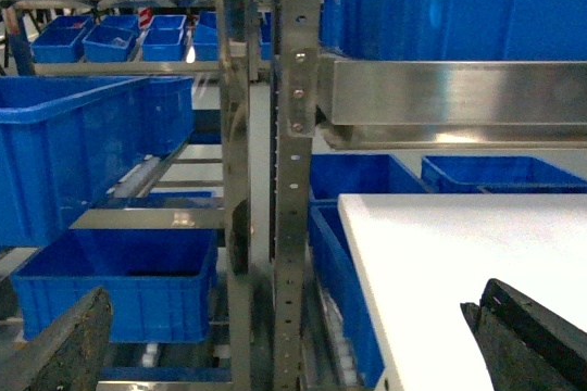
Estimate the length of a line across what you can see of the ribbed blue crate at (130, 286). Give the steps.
Real size ≈ 41.2 cm
Opposite edges: (14, 286), (209, 286)
Size in the image = 209 - 14 = 195 px
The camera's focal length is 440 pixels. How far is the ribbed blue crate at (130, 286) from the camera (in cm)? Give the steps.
Depth = focal length * real size / size in the image = 440 * 41.2 / 195 = 93.0 cm
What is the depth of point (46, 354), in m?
0.075
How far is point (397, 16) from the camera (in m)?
0.524
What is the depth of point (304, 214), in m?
0.732
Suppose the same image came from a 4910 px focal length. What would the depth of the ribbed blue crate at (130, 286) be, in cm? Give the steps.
Depth = focal length * real size / size in the image = 4910 * 41.2 / 195 = 1037.4 cm
